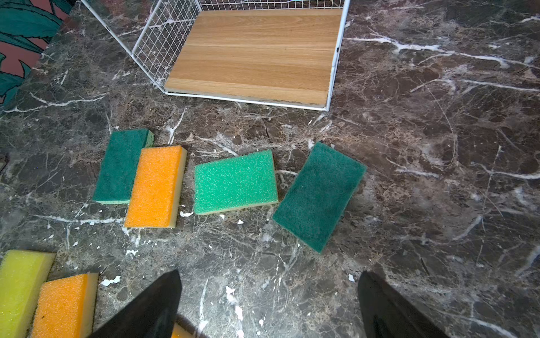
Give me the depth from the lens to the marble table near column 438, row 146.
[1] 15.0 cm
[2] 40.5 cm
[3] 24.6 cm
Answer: [3] 24.6 cm
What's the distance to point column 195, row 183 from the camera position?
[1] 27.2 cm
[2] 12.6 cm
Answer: [1] 27.2 cm
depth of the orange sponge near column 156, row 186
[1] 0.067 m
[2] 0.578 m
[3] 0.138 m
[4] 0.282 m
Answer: [4] 0.282 m
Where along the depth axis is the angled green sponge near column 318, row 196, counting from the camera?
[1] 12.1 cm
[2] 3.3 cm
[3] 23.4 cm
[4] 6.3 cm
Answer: [3] 23.4 cm
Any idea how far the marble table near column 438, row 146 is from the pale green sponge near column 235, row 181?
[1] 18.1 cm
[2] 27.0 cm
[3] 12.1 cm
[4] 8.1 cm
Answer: [2] 27.0 cm
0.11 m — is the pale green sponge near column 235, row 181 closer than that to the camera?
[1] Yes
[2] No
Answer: [2] No
